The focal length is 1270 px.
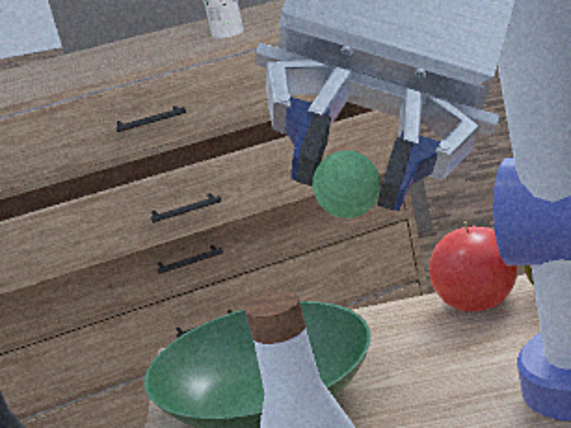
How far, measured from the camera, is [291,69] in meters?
0.574

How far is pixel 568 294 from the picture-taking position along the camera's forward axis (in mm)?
910

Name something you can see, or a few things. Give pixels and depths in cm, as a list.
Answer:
- bowl (231, 369): 111.3 cm

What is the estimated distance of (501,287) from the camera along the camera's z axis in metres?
1.100

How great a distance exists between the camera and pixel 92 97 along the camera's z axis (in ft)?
6.964

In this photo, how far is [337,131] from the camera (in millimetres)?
2164
